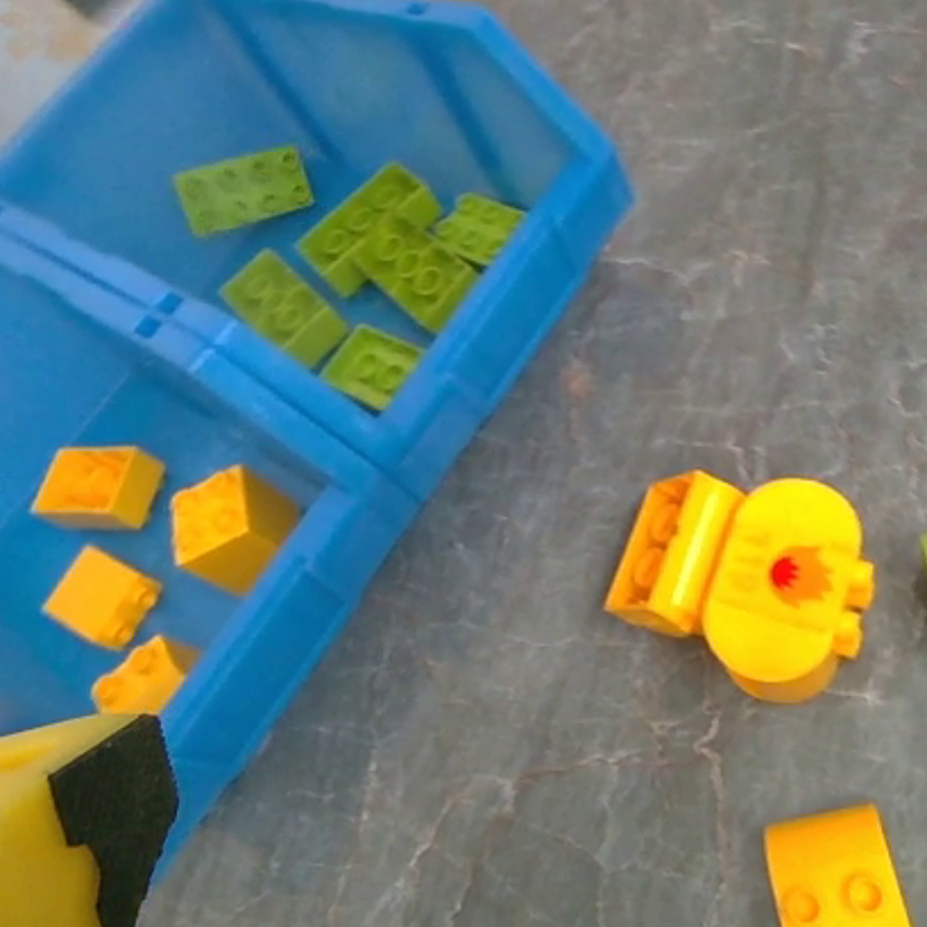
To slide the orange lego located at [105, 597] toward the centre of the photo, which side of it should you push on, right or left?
left

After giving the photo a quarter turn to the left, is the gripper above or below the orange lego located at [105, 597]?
above

